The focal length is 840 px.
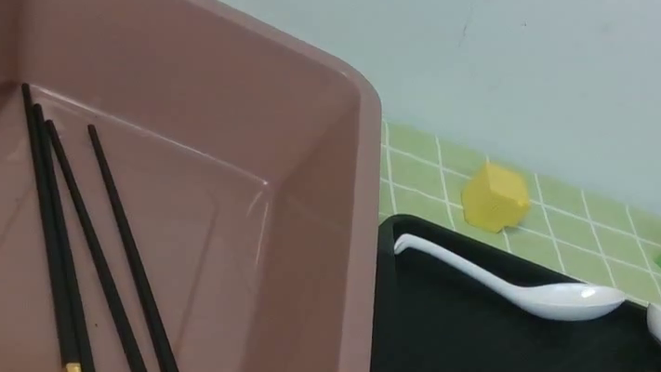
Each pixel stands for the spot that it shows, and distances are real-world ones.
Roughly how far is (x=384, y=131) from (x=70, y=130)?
257 millimetres

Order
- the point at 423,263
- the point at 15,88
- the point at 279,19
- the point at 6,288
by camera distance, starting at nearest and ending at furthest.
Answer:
the point at 6,288, the point at 15,88, the point at 423,263, the point at 279,19

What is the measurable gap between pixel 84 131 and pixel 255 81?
10.6 cm

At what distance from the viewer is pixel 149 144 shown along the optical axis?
516 millimetres

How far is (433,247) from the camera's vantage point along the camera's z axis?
55.1 centimetres

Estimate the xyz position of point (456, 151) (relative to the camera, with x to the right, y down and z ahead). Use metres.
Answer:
(0.103, -0.028, 0.691)

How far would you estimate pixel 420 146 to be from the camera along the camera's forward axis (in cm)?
67.0

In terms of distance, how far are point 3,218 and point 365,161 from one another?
189 mm

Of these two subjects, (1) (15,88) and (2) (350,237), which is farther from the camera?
(1) (15,88)

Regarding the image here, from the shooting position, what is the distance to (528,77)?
667 millimetres

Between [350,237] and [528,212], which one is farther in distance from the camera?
[528,212]

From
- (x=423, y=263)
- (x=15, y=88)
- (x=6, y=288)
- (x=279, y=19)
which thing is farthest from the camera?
(x=279, y=19)

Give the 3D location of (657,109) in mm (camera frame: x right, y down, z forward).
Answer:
(265, -61, 694)

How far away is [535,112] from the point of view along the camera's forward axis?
68.9 cm

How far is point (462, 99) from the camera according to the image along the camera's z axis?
2.219ft

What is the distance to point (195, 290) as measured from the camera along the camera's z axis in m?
0.448

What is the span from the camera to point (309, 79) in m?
0.508

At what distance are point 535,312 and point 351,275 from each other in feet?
0.754

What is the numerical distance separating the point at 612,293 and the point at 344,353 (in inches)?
11.84

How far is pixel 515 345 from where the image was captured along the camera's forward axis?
538 millimetres

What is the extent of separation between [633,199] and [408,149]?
0.768 ft

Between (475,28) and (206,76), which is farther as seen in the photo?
(475,28)

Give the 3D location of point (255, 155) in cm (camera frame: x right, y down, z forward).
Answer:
(-4.8, -1.9, 53.5)
